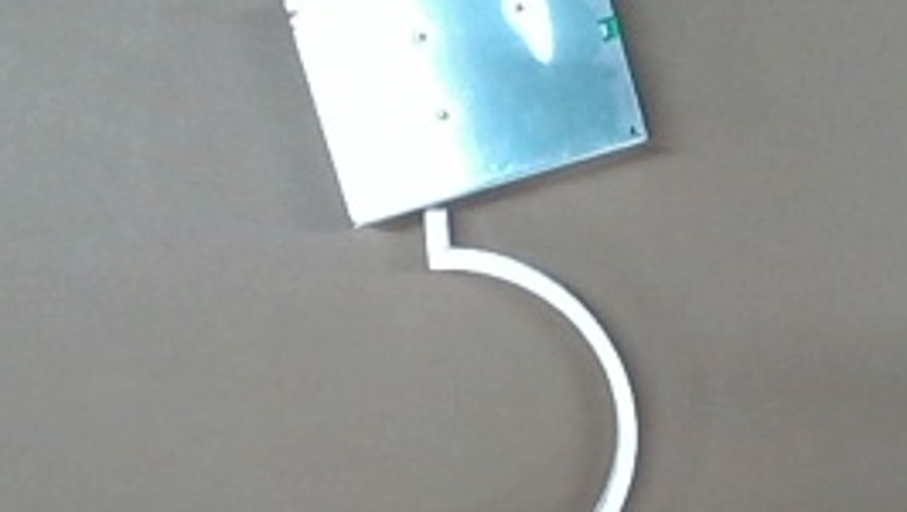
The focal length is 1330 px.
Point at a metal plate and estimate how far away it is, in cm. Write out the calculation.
Pixel: (468, 66)
Endpoints: (318, 114), (615, 23)
Apparent size = sqrt((615 - 318)^2 + (114 - 23)^2) = 311 px
Real size: about 12.9 cm
Distance = focal length * real size / apparent size = 1330 * 12.9 / 311 = 55.2 cm
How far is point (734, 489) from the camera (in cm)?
61.7
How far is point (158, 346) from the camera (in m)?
0.605
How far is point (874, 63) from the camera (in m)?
0.589
